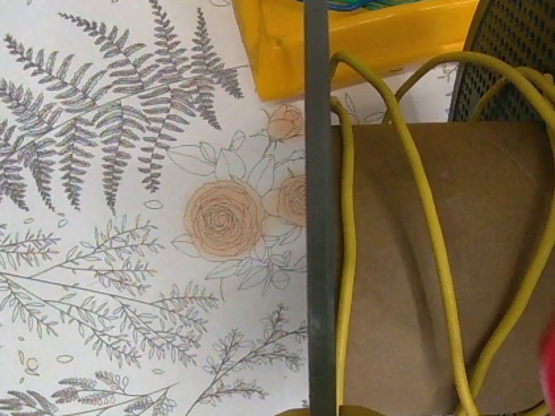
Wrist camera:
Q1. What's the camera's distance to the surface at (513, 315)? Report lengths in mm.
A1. Around 107 mm.

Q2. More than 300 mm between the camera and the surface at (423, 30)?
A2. No.

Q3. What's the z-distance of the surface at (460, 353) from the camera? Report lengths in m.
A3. Around 0.106 m.

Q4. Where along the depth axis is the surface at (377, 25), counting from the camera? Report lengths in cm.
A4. Around 22.1 cm.

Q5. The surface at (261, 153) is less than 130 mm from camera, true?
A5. No.

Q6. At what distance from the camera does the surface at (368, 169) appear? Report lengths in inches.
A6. Around 4.7 in.

